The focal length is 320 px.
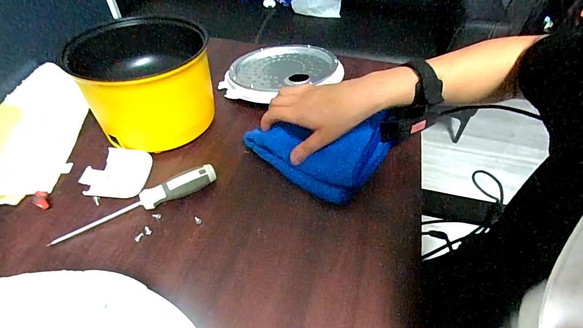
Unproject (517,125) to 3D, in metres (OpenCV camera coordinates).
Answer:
(0.359, -0.061, 0.511)

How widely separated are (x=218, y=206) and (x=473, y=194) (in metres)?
0.504

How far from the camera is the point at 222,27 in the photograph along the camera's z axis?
2.180 m

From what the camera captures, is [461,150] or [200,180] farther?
[461,150]

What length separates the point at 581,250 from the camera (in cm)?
15.3

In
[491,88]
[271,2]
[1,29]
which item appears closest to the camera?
[491,88]

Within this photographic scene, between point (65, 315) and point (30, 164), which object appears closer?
point (65, 315)

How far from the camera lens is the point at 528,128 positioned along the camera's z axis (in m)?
0.508

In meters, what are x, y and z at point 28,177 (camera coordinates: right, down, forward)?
(-0.337, 0.017, 0.413)

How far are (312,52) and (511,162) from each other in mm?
407

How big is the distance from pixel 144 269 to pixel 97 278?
0.061 meters

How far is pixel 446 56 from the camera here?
1.292ft

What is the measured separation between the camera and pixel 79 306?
25.4cm

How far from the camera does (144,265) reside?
1.096 feet

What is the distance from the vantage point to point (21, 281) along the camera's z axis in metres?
0.239

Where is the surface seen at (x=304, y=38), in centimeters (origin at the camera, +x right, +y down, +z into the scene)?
(7.8, -77.5, 198.2)

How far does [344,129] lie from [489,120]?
0.285 m

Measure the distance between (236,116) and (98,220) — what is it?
9.61 inches

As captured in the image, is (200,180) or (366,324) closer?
(366,324)

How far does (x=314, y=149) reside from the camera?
1.327ft

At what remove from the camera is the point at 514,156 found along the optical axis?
1.812 ft

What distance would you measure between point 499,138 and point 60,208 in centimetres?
64.9

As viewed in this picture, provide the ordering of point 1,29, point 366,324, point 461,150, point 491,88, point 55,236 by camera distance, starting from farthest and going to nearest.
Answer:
1. point 461,150
2. point 1,29
3. point 491,88
4. point 55,236
5. point 366,324
